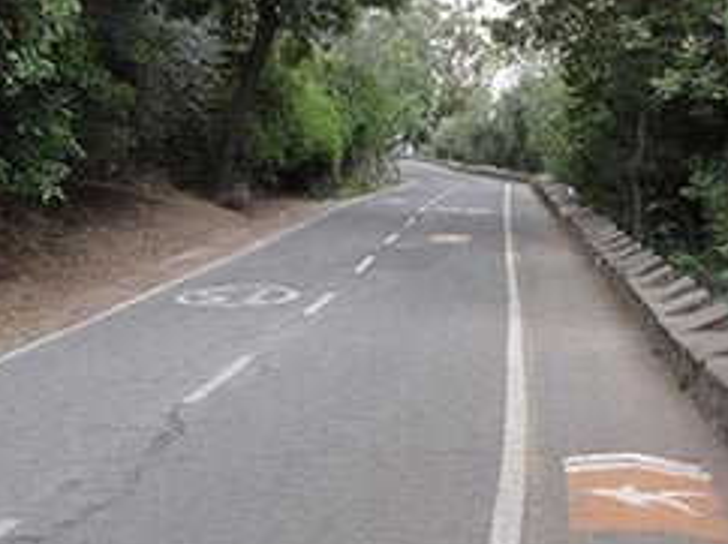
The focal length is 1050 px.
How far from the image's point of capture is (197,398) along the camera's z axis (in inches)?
324

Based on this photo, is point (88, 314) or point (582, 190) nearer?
point (88, 314)

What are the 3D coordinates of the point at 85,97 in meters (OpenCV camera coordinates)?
(-4.42, -2.76, 16.15)

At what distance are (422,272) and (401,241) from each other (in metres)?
4.76

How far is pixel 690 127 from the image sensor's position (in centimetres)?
2019

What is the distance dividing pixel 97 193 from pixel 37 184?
8081mm

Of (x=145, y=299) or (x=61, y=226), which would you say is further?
(x=61, y=226)

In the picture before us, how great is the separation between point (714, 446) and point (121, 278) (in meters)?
10.1

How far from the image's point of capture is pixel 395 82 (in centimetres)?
5234

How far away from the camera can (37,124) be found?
1248 centimetres

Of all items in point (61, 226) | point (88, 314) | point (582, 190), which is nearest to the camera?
point (88, 314)

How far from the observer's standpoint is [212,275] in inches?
623

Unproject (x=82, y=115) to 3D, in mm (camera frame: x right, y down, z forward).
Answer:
(-4599, -2552, 16658)

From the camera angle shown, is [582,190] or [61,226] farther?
[582,190]

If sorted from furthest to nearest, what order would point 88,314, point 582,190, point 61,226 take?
point 582,190
point 61,226
point 88,314

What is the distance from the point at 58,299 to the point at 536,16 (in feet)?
38.4

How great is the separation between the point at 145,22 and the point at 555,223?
44.8 feet

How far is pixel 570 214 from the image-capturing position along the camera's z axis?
26588 mm

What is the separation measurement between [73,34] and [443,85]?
64.8m

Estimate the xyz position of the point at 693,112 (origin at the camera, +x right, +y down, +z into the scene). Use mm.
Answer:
(5201, -2580, 17113)

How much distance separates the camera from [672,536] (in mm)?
5632

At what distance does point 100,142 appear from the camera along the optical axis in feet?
57.2

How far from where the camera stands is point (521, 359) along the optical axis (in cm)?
1012
